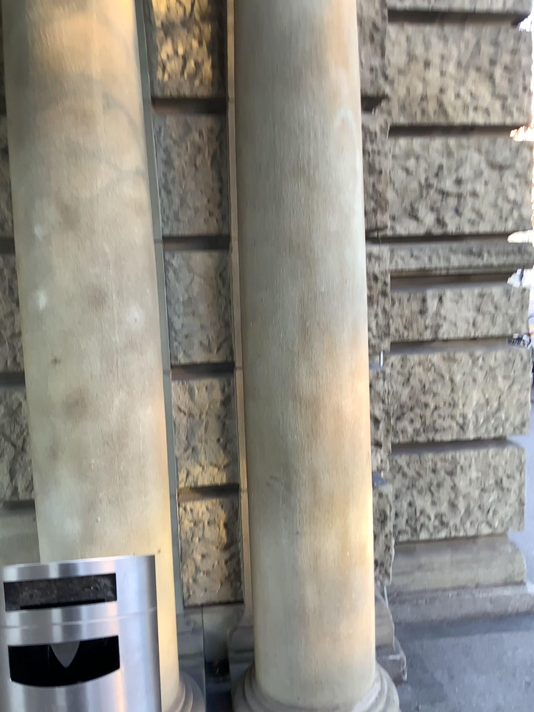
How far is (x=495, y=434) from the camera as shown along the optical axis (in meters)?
3.00

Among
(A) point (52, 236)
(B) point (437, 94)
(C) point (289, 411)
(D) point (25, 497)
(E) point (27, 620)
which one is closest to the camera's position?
(E) point (27, 620)

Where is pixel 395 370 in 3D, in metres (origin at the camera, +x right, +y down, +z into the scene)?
(0.63, 0.11, 2.89)

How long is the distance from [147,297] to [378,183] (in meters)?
1.50

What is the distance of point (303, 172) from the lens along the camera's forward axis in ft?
5.54

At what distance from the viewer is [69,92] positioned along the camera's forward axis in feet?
5.23

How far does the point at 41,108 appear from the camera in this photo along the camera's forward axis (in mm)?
1602

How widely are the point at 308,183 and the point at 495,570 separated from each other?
7.82ft

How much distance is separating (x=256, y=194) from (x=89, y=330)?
0.63 m

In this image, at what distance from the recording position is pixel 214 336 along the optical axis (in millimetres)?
2363

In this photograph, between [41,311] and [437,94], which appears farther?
[437,94]

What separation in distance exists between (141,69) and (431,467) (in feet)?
7.33

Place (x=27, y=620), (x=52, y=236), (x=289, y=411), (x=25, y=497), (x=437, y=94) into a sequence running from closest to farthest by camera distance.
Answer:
(x=27, y=620)
(x=52, y=236)
(x=289, y=411)
(x=25, y=497)
(x=437, y=94)

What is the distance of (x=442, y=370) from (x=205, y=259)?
1.34 metres

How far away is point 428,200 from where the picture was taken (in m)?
2.82

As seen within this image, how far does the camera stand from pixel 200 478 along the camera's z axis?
244 centimetres

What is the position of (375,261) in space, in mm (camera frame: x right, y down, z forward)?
(529, -418, 2842)

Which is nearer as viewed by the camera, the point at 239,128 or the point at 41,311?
the point at 41,311

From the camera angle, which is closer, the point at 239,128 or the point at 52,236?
the point at 52,236

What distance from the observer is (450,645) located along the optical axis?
2.81m

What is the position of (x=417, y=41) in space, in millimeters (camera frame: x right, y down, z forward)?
(700, -1417, 2725)

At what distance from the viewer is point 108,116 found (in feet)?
5.43

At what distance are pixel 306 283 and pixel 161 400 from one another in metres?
0.57
